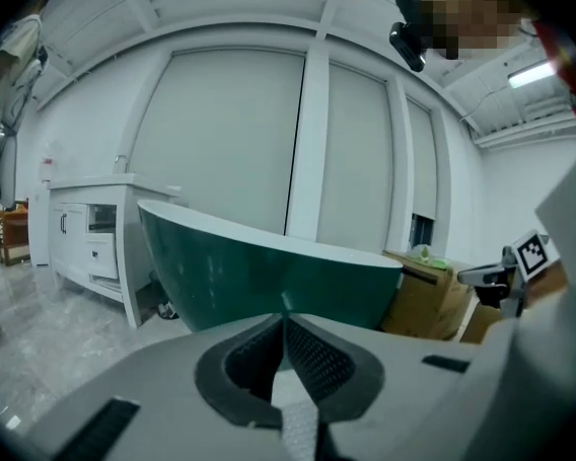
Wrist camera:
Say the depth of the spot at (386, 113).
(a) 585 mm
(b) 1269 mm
(b) 1269 mm
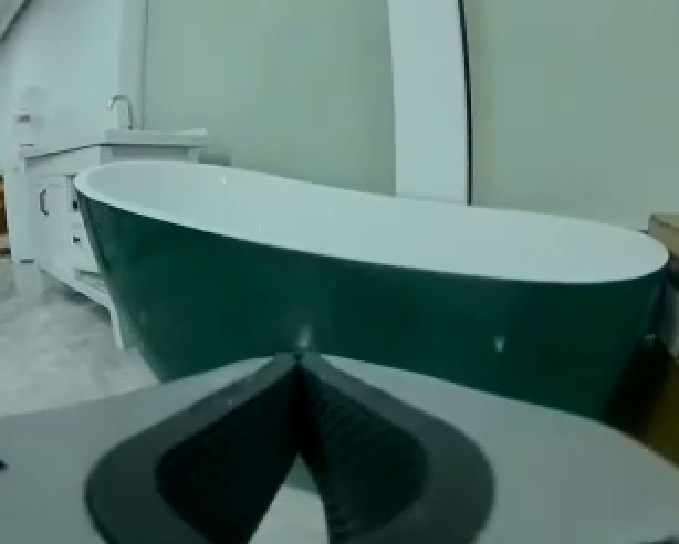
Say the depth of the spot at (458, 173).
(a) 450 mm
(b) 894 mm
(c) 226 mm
(b) 894 mm
